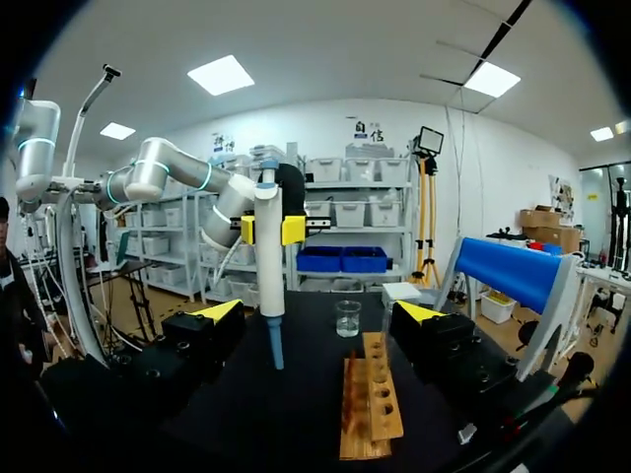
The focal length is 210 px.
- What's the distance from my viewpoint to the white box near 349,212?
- Close to 72.0 in.
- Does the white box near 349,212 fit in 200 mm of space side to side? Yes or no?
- no
